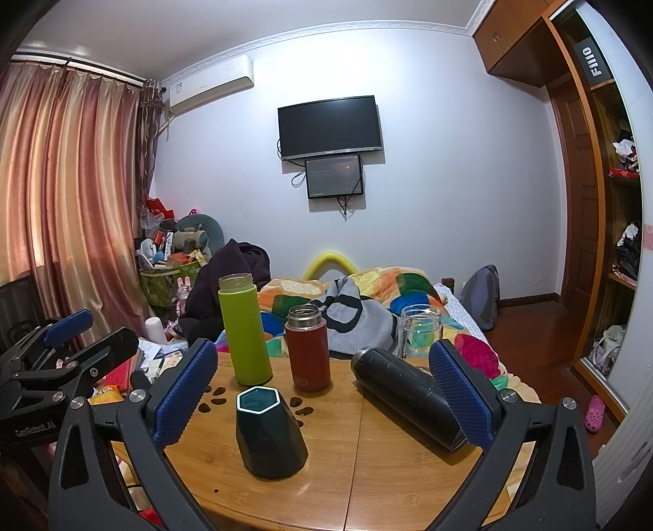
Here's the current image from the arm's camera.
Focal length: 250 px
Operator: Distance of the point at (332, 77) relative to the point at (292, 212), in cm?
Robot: 117.6cm
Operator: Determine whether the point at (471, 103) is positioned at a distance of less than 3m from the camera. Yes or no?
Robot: yes
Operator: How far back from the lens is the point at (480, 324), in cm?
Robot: 150.8cm
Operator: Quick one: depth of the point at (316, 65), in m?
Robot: 1.553m
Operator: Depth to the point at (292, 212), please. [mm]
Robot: 1905mm
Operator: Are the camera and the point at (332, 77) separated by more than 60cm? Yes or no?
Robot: yes
